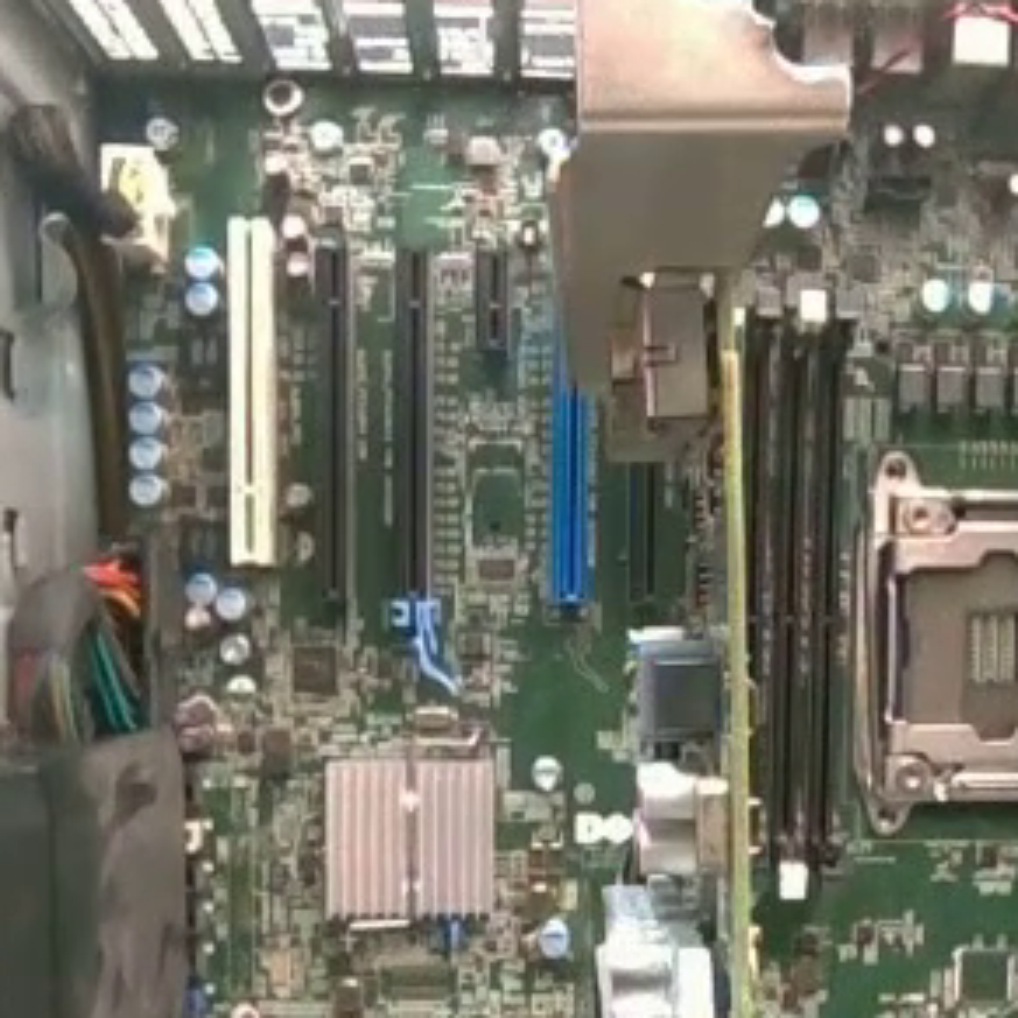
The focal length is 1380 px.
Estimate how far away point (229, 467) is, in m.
0.359
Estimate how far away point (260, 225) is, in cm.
34.3
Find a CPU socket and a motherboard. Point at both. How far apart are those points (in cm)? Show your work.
CPU socket: at (995, 592), depth ≈ 37.3 cm
Motherboard: at (1016, 313), depth ≈ 36.6 cm
Difference across the image ≈ 7.4 cm
Depth difference = 37.3 - 36.6 = 0.7 cm
Total distance = sqrt(difference across the image^2 + depth difference^2) = sqrt(7.4^2 + 0.7^2) = 7.4 cm
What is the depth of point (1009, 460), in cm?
37.2
